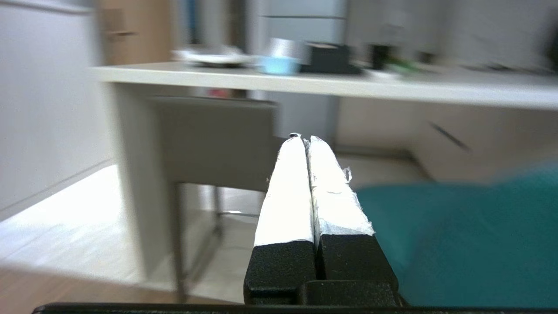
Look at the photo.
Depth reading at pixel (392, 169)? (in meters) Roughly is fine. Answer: 2.3 meters
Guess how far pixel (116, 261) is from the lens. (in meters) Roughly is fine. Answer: 1.3 meters
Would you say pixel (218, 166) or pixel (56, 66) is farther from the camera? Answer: pixel (56, 66)
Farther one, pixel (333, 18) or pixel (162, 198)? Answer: pixel (333, 18)
